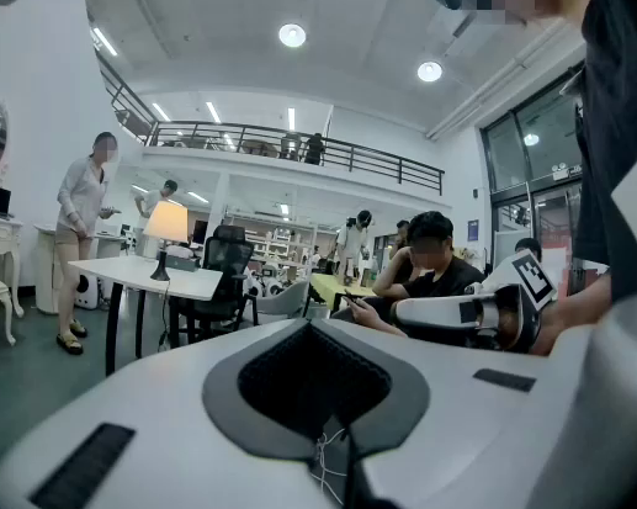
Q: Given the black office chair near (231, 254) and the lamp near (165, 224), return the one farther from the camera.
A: the black office chair
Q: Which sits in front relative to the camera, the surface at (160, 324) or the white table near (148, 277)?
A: the white table near (148, 277)
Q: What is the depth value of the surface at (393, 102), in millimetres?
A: ~3609 mm
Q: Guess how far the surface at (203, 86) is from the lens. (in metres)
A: ~3.035 m
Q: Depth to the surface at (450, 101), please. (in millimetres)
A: ~3031 mm
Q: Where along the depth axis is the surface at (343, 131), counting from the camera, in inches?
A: ~148.7 in
